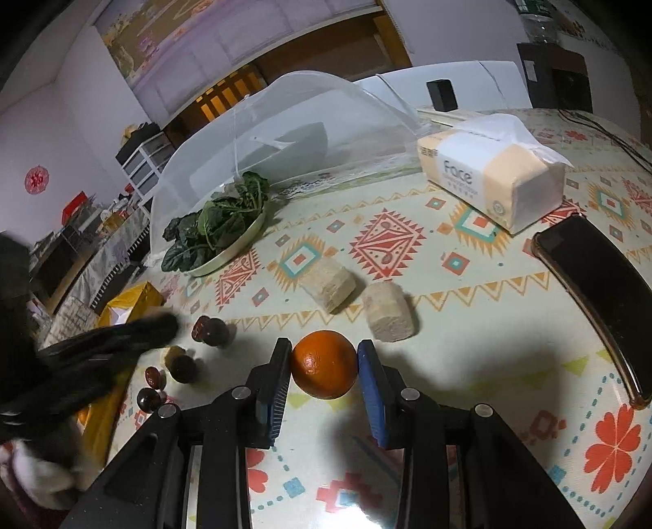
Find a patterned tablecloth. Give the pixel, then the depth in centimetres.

469,338, 13.3 centimetres

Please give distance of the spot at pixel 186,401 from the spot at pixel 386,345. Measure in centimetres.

19.0 centimetres

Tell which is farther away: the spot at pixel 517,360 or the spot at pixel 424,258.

the spot at pixel 424,258

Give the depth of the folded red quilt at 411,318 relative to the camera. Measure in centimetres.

no folded red quilt in view

